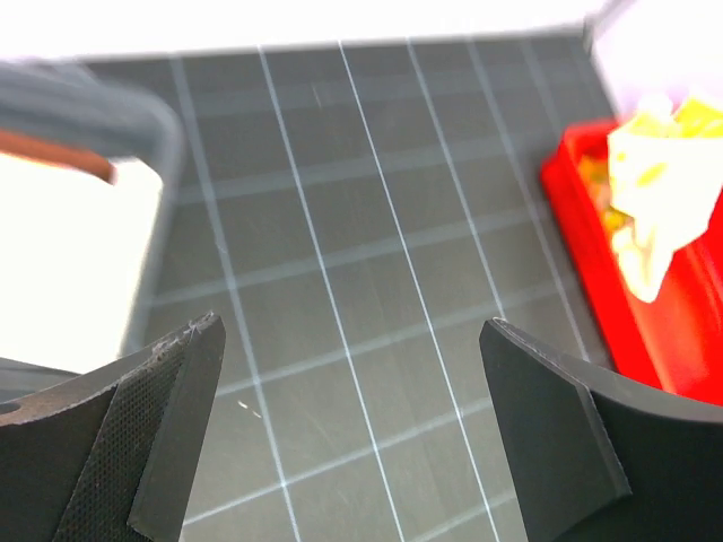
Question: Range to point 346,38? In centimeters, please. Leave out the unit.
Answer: 60.5

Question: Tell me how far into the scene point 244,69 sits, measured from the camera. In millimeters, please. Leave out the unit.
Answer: 550

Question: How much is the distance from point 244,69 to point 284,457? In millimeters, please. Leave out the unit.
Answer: 461

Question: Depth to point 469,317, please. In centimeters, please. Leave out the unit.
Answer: 56.0

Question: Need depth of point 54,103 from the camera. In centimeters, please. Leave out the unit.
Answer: 47.0

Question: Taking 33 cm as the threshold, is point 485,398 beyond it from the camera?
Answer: yes

